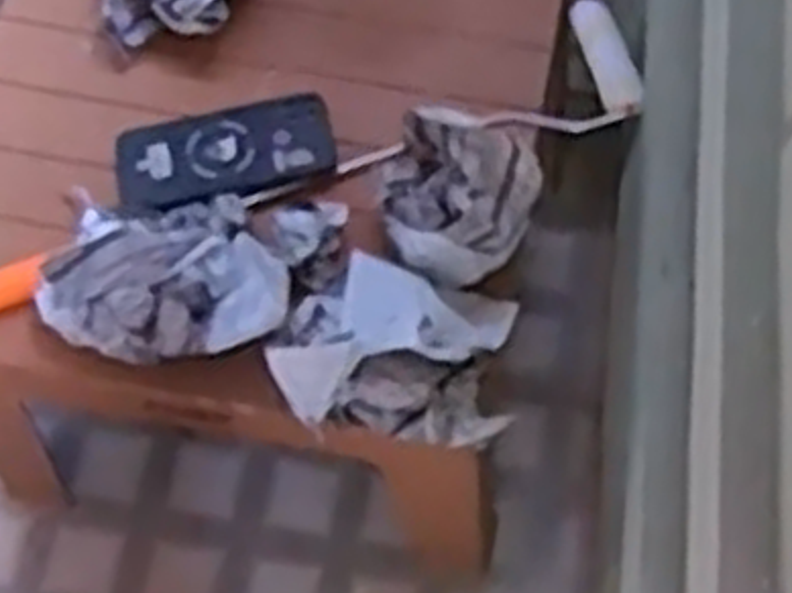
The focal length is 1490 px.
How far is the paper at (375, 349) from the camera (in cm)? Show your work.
Endpoints: (265, 348), (502, 348)
Actual size ≈ 17.2 cm
Size in pixels = 502 − 265 = 237 px
Distance = focal length × actual size ÷ size in pixels = 1490 × 17.2 ÷ 237 = 108.1 cm
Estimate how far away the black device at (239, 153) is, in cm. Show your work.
Endpoints: (115, 178), (333, 134)
Actual size ≈ 17.8 cm
Size in pixels = √((333 − 115)² + (178 − 134)²) = 222 px
Distance = focal length × actual size ÷ size in pixels = 1490 × 17.8 ÷ 222 = 119.5 cm
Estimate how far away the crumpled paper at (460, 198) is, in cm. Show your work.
Endpoints: (460, 111), (460, 288)
Actual size ≈ 13.3 cm
Size in pixels = 288 − 111 = 177 px
Distance = focal length × actual size ÷ size in pixels = 1490 × 13.3 ÷ 177 = 112.0 cm
